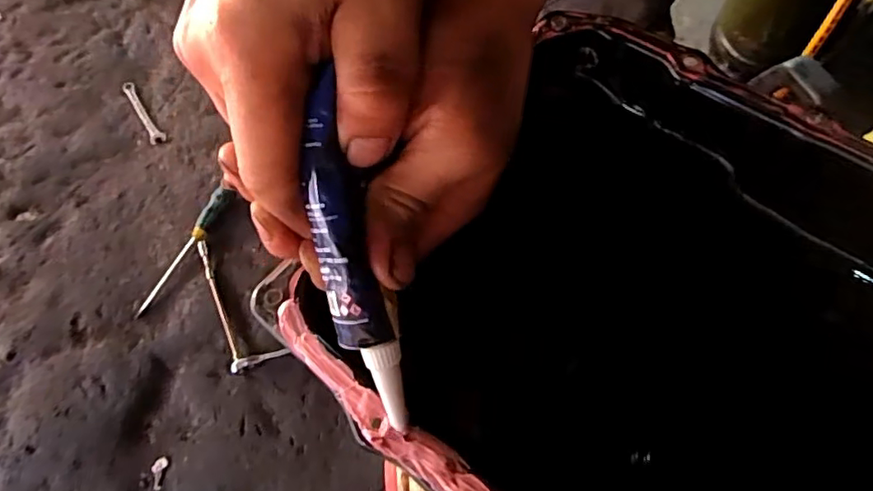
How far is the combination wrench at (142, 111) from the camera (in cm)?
105.5
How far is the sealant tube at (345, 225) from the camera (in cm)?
20.4
